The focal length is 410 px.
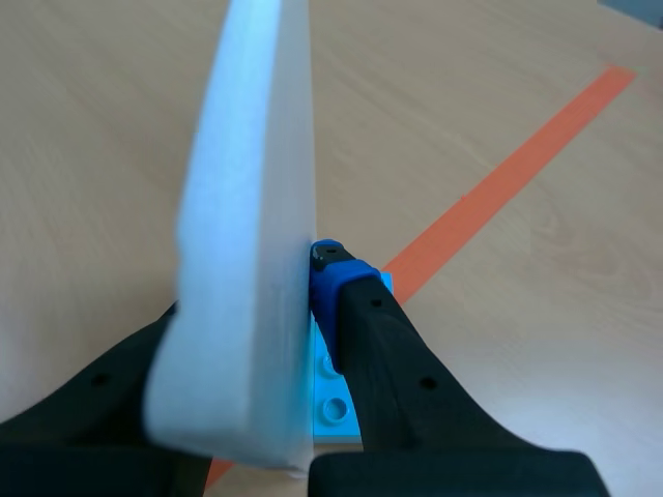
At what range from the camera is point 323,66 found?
0.306 metres

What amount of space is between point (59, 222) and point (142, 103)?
102 millimetres

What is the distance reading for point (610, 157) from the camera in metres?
0.272

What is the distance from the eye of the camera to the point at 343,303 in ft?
0.323

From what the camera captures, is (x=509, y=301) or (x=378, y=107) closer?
(x=509, y=301)

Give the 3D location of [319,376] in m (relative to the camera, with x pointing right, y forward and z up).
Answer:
(-0.007, 0.153, -0.049)

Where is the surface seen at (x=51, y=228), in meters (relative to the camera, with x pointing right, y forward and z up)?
(-0.152, 0.212, 0.010)

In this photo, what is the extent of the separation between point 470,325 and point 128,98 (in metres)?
0.260

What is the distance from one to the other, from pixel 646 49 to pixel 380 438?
437mm

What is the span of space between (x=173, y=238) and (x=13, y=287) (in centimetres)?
7.6

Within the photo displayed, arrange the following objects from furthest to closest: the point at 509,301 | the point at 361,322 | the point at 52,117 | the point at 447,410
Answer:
the point at 52,117
the point at 509,301
the point at 361,322
the point at 447,410

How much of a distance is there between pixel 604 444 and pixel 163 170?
264 mm

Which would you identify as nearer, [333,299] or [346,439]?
[333,299]

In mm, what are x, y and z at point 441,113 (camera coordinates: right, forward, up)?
(73, 285, 94)

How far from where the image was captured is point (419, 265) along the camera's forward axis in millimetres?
215

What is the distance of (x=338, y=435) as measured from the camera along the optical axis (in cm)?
14.5

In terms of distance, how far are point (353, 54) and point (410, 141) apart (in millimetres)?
102

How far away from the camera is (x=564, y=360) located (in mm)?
192

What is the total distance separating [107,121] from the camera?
10.22 inches

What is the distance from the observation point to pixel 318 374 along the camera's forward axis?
0.504ft

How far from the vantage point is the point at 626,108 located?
11.96 inches

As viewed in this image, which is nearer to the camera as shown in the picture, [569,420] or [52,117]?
[569,420]

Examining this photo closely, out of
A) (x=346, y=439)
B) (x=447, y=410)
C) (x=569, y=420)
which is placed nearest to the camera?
(x=447, y=410)
